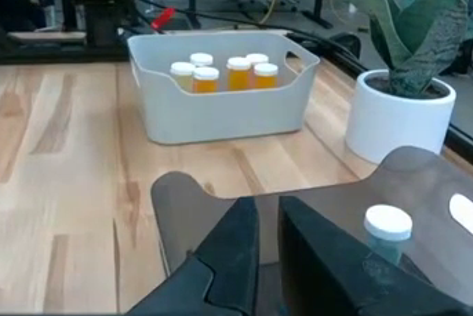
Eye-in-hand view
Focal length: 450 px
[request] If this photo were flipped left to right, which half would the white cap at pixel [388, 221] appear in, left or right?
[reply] Left
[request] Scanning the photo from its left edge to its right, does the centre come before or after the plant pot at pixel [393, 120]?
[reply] Before
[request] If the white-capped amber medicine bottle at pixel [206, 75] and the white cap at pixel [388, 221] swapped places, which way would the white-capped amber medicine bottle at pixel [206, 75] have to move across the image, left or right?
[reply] Right
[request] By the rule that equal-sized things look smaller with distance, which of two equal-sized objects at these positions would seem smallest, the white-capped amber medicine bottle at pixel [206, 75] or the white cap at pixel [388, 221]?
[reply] The white-capped amber medicine bottle
